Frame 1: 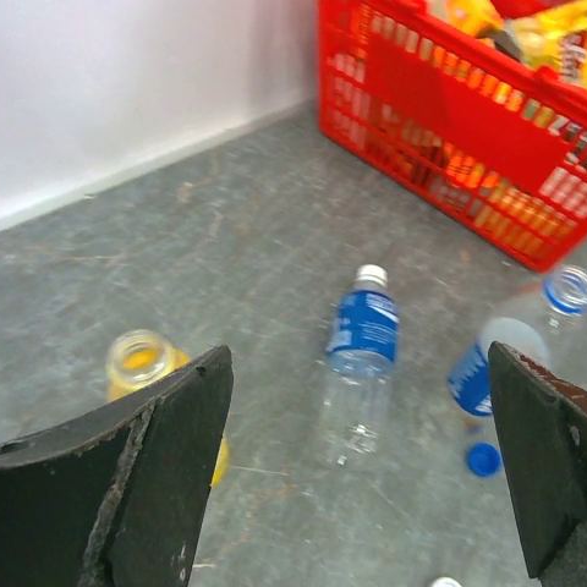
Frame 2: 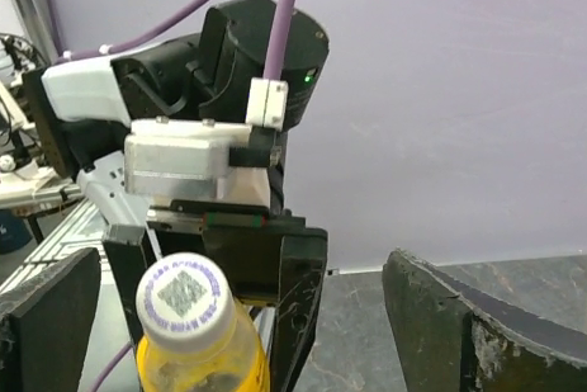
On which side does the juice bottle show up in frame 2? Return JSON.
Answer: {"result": "left"}
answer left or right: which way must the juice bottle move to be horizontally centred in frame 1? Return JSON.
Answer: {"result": "right"}
